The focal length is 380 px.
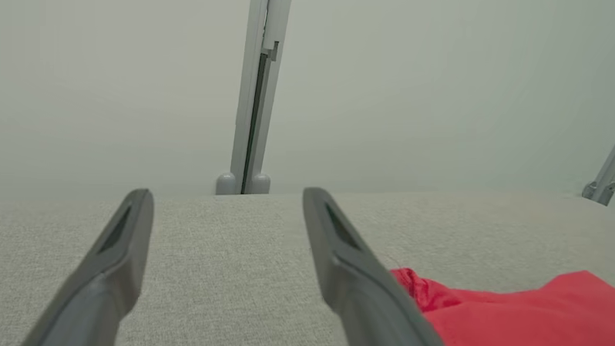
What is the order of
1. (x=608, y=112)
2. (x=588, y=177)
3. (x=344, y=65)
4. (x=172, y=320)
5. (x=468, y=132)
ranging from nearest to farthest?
1. (x=172, y=320)
2. (x=344, y=65)
3. (x=468, y=132)
4. (x=608, y=112)
5. (x=588, y=177)

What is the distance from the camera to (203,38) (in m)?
0.624

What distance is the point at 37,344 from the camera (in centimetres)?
5.3

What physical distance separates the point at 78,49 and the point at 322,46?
42.3 centimetres

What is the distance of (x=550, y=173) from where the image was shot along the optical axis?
3.667ft

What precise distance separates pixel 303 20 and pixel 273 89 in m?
0.131

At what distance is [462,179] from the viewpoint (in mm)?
1011

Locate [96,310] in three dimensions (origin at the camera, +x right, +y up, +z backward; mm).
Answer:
(-37, -25, -62)

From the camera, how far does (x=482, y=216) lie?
500 mm

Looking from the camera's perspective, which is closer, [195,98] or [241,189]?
[195,98]

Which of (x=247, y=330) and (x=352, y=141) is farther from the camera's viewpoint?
(x=352, y=141)

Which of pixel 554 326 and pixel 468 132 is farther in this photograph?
pixel 468 132

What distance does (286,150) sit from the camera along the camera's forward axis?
31.09 inches

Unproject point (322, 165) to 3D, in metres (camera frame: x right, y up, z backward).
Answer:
(0.030, 0.017, -0.839)

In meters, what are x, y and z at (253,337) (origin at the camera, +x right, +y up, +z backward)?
(-0.035, -0.107, -0.242)

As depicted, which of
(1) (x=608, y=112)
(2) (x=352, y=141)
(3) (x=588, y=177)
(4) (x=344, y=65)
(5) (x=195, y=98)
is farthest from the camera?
(3) (x=588, y=177)

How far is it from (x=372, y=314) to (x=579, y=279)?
0.320 metres

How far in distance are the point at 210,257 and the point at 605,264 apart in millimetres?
402

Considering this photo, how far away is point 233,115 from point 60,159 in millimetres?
326

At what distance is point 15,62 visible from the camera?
0.520 m

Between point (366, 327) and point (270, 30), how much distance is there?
664 millimetres

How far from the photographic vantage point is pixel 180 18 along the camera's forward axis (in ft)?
1.955

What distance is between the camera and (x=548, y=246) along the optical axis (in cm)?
45.1
